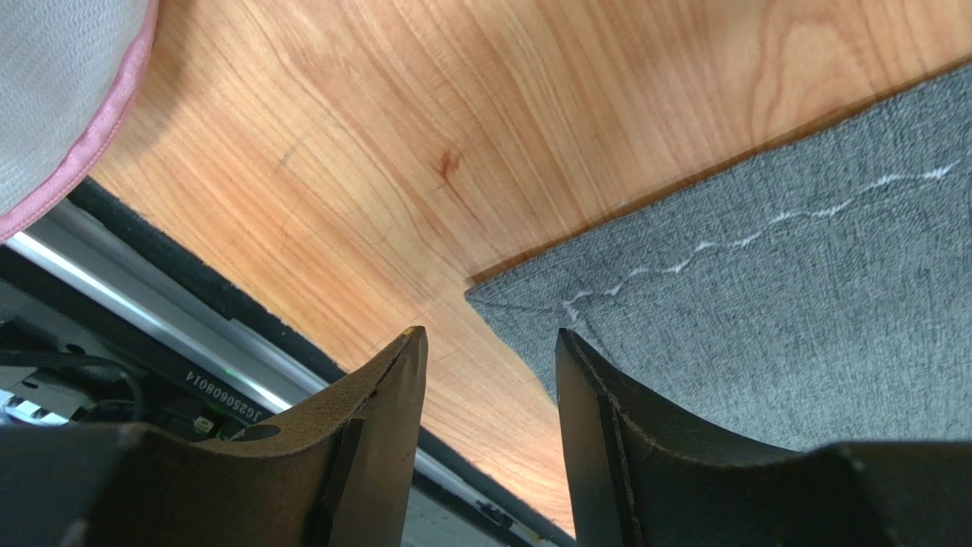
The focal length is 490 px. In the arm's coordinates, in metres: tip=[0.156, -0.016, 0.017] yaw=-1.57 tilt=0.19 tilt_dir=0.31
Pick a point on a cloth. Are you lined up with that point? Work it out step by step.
Cloth: pixel (768, 295)
Spot straight below the gripper: (493, 309)
Offset right in the picture ~ 0.083 m
Offset up in the picture ~ 0.012 m
Picture right, in the arm's axes = (cos(yaw), sin(yaw)) = (cos(-1.57), sin(-1.57)) = (0.001, -1.000)
Picture up, in the arm's axes = (-sin(yaw), cos(yaw)) = (1.000, 0.001)
Move = offset right * picture right + offset up * picture up = 0.083 * (0.001, -1.000) + 0.012 * (1.000, 0.001) = (0.012, -0.083) m
Target = tip + move = (0.156, -0.016) + (0.012, -0.083) = (0.168, -0.099) m
Distance to move = sqrt(0.012**2 + (-0.083)**2) = 0.084 m
Lined up (within 0.02 m)? 0.084 >= 0.02, so no
